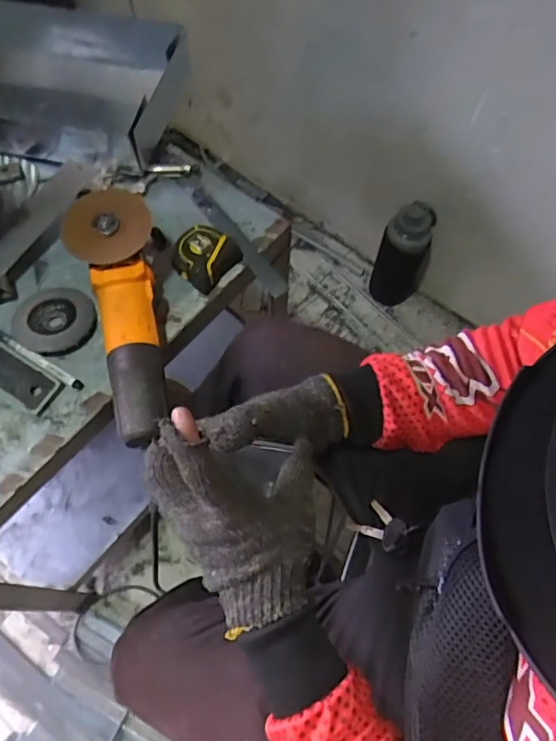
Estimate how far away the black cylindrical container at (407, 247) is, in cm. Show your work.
Opposite edges: (420, 200), (387, 307)
Real span ≈ 24.2 cm
Span in the image = sqrt((420 - 387)^2 + (307 - 200)^2) = 112 px
Focal length ≈ 540 px
Distance from the camera = focal length * real span / span in the image = 540 * 24.2 / 112 = 116.7 cm
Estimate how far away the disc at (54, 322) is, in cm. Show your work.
Opposite edges: (11, 321), (96, 321)
Real span ≈ 10.3 cm
Span in the image = 96 - 11 = 85 px
Distance from the camera = focal length * real span / span in the image = 540 * 10.3 / 85 = 65.4 cm
